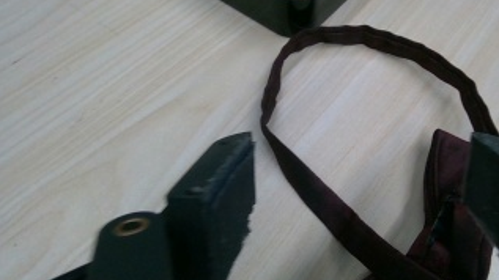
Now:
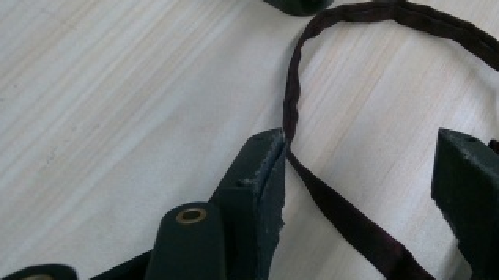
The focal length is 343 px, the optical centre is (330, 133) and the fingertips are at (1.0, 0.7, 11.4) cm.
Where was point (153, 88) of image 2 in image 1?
[167, 78]
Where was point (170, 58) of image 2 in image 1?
[184, 59]
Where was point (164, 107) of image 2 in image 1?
[173, 91]
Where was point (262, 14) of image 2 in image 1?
[260, 35]
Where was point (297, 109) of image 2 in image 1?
[277, 101]
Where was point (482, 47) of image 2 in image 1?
[432, 63]
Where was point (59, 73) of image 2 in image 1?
[100, 63]
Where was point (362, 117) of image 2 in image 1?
[330, 111]
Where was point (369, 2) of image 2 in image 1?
[341, 26]
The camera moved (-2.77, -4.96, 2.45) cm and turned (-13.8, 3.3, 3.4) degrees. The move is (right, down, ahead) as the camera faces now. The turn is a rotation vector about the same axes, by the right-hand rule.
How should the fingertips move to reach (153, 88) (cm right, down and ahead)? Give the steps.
In image 1: (167, 78)
Lens distortion: small
Without the rotation = (167, 78) rotated by (13.8, -3.3, -3.4) degrees = (124, -3)
Disparity in y = -3 - 88 = -91 px
Pixels from centre = -3 - 133 = -136 px
Depth = (focal length · move down - pixels from centre · move ahead) / disparity = (343 · (-4.96) - (-136) · 2.45) / (-91) = (-1701.28 - (-333.2)) / (-91) = -1368.08 / (-91) = 15.0 cm
Right of the camera = (x - centre x) · depth / focal length = (153 - 330) · 15.0 / 343 = -7.7 cm
Down from the camera = (y - centre y) · depth / focal length = (88 - 133) · 15.0 / 343 = -2.0 cm
From the fingertips = (right, down, depth) - fingertips = (-7.7, -2.0, 15.0) - (1.0, 0.7, 11.4) = (-8.7, -2.7, 3.6) cm
Would the fingertips close on that exact spot? no
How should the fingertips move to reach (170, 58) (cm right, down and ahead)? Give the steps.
In image 1: (184, 59)
Lens distortion: small
Without the rotation = (184, 59) rotated by (13.8, -3.3, -3.4) degrees = (139, -27)
Disparity in y = -27 - 58 = -85 px
Pixels from centre = -27 - 133 = -160 px
Depth = (focal length · move down - pixels from centre · move ahead) / disparity = (343 · (-4.96) - (-160) · 2.45) / (-85) = (-1701.28 - (-392)) / (-85) = -1309.28 / (-85) = 15.4 cm
Right of the camera = (x - centre x) · depth / focal length = (170 - 330) · 15.4 / 343 = -7.2 cm
Down from the camera = (y - centre y) · depth / focal length = (58 - 133) · 15.4 / 343 = -3.4 cm
From the fingertips = (right, down, depth) - fingertips = (-7.2, -3.4, 15.4) - (1.0, 0.7, 11.4) = (-8.2, -4.1, 4.0) cm
Would the fingertips close on that exact spot? no
